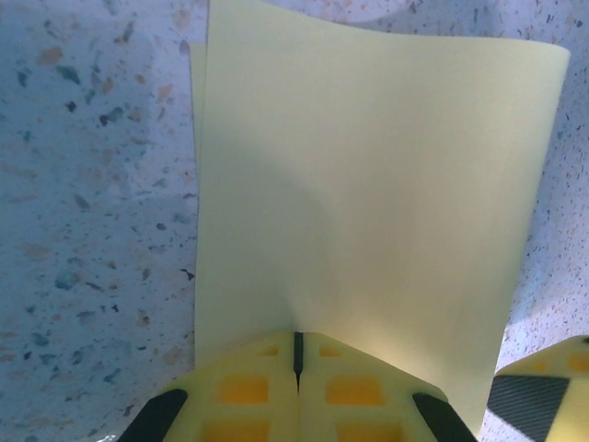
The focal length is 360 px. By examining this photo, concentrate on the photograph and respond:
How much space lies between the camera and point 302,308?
0.092 m

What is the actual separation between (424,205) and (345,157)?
3.3 cm

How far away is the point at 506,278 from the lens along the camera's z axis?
5.88 inches

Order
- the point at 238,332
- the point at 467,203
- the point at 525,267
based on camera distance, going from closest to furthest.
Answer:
the point at 238,332 < the point at 467,203 < the point at 525,267

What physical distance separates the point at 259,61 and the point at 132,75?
0.079 feet

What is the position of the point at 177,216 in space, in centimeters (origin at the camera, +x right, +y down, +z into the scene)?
(-2.3, -0.1, 7.1)

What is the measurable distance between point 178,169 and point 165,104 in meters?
0.012

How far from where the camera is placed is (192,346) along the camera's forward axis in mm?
80

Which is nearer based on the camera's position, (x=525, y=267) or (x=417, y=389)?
(x=417, y=389)

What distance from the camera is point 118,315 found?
0.070 m

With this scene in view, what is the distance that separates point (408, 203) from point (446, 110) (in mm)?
27

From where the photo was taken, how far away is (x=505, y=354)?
171mm

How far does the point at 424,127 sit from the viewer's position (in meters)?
0.095

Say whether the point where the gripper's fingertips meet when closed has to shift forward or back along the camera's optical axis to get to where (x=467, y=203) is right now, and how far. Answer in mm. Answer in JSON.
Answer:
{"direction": "forward", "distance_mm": 23}

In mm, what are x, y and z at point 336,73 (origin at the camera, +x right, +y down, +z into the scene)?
(9, -33, 80)

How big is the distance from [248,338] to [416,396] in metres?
0.042

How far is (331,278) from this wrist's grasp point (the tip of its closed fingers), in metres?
0.021

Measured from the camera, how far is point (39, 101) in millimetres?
55

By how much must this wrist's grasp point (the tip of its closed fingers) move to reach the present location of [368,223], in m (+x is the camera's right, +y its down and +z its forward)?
(0.018, -0.033, 0.002)

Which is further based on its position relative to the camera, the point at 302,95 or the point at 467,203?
the point at 467,203

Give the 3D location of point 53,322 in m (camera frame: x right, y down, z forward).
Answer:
(-0.043, 0.018, 0.064)

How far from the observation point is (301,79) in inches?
3.01

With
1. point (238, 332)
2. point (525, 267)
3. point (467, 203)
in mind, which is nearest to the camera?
point (238, 332)

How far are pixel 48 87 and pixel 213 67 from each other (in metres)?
0.027

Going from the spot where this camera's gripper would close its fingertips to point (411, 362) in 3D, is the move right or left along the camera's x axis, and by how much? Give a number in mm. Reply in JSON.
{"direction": "right", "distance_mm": 40}

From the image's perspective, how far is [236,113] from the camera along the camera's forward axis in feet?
0.233
